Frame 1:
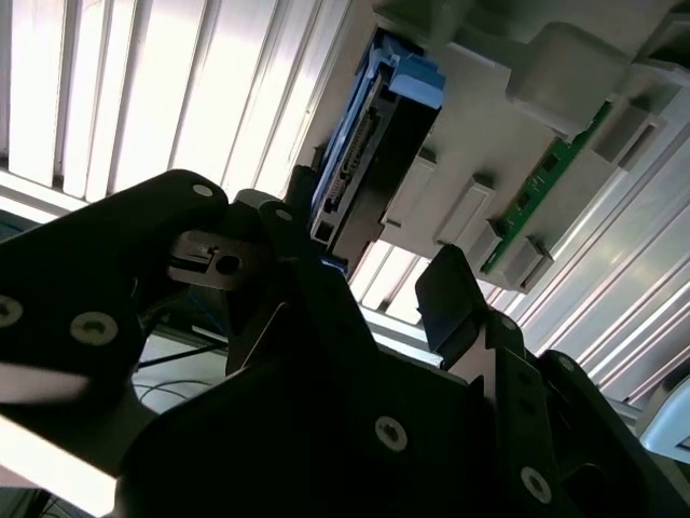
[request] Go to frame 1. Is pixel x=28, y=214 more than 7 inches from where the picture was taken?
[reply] yes
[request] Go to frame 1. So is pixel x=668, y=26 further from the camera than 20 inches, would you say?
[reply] no
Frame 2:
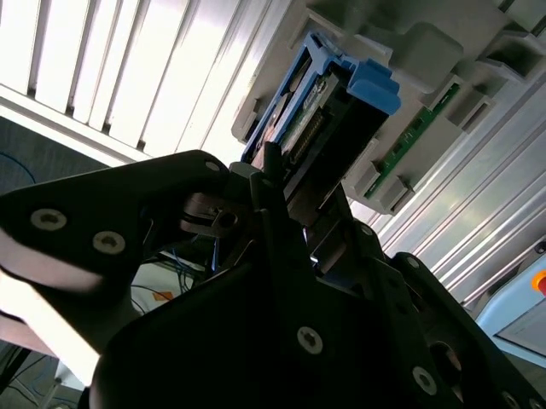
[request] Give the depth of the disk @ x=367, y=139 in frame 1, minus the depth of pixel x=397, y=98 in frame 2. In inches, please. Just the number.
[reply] 1
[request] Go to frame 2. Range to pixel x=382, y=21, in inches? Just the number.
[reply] 11
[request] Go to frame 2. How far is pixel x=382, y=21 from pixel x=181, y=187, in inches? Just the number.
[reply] 11
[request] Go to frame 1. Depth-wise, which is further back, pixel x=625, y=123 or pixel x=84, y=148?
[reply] pixel x=84, y=148
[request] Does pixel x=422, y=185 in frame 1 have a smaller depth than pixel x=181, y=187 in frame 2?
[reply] no
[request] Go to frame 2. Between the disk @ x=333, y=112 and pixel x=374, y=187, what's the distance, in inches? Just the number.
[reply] 9
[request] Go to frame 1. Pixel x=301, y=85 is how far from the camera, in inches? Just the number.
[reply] 11
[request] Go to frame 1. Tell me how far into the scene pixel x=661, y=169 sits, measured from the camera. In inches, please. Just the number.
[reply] 12
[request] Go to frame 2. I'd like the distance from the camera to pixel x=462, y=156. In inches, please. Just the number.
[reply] 14
